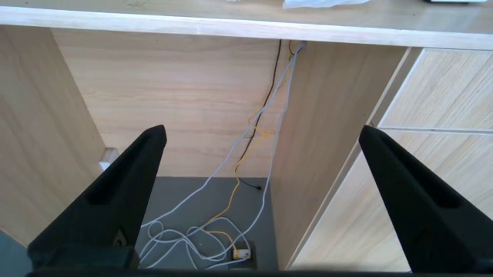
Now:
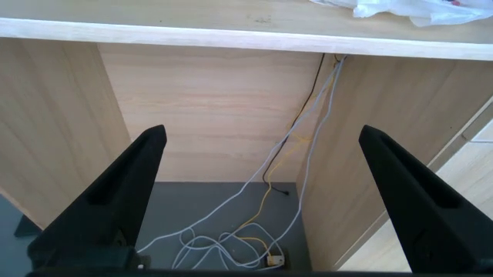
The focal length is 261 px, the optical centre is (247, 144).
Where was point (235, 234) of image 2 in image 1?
[203, 228]
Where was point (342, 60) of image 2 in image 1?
[296, 53]
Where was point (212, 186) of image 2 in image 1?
[185, 181]
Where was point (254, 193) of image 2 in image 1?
[223, 188]
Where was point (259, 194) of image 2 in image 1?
[228, 189]
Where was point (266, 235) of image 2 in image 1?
[235, 229]
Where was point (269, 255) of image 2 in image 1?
[234, 248]
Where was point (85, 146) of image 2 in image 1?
[37, 137]
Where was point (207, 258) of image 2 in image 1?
[173, 251]
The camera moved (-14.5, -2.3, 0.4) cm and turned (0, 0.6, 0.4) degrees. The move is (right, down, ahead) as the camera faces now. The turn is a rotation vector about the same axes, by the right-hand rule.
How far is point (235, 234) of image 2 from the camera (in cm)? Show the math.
In image 1: (203, 228)
Lens distortion: small
Without the rotation = (203, 228) rotated by (0, -0.6, -0.4) degrees = (201, 228)
Disparity in x = 201 - 235 = -34 px
Pixels from centre = 201 - 247 = -46 px
Depth = (focal length · move right - pixels from centre · move ahead) / disparity = (261 · (-14.5) - (-46) · 0.4) / (-34) = (-3784.5 - (-18.4)) / (-34) = -3766.1 / (-34) = 110.8 cm
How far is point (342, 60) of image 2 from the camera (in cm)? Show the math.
In image 1: (296, 53)
Lens distortion: small
Without the rotation = (296, 53) rotated by (0, -0.6, -0.4) degrees = (293, 53)
Disparity in x = 293 - 342 = -49 px
Pixels from centre = 293 - 247 = 46 px
Depth = (focal length · move right - pixels from centre · move ahead) / disparity = (261 · (-14.5) - 46 · 0.4) / (-49) = (-3784.5 - 18.4) / (-49) = -3802.9 / (-49) = 77.6 cm
